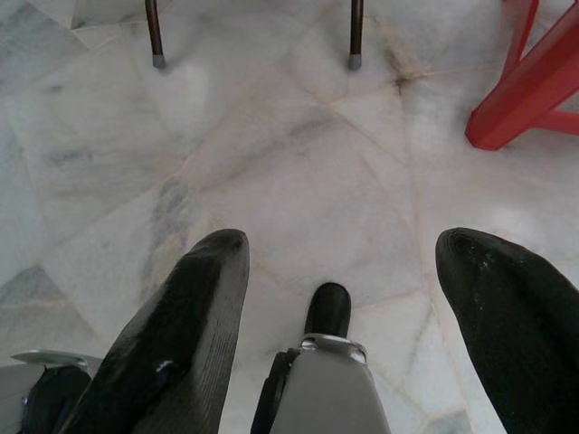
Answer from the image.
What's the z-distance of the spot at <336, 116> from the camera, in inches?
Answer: 27.7in.
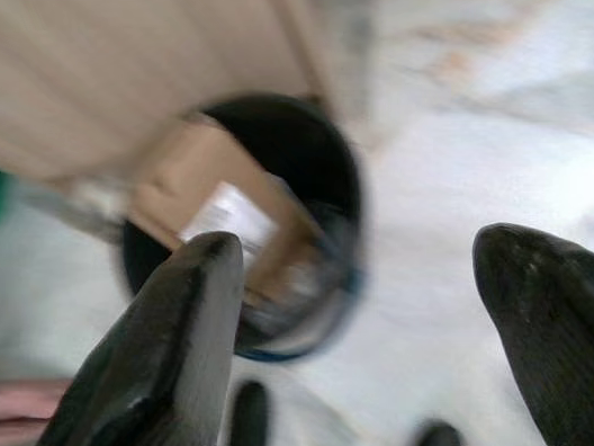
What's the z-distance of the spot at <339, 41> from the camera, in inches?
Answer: 34.7in.
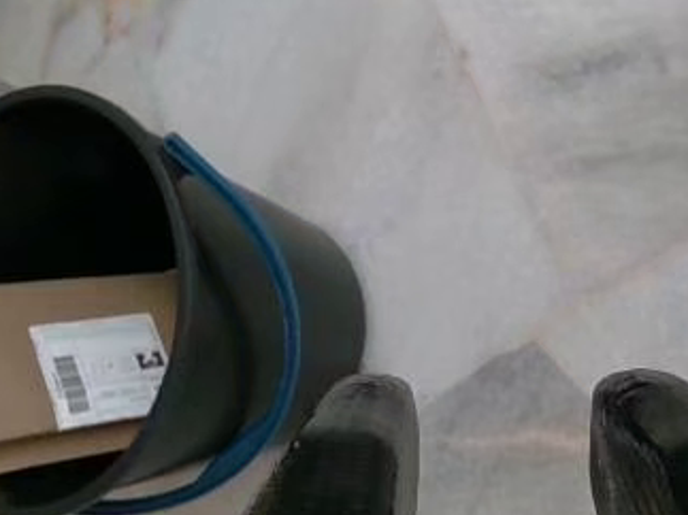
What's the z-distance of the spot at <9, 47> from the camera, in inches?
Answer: 44.1in.
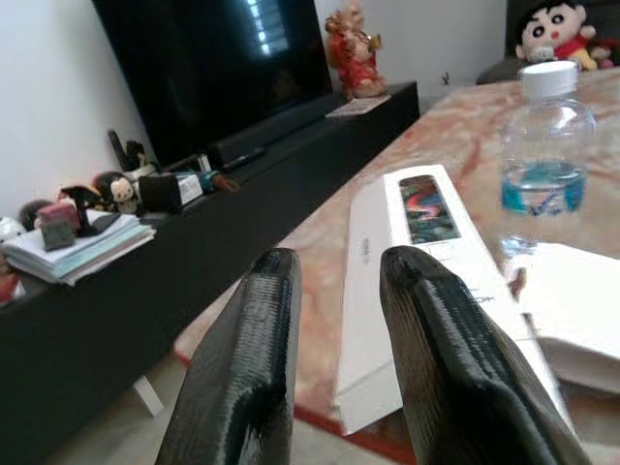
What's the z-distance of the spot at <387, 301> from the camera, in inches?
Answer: 3.9in.
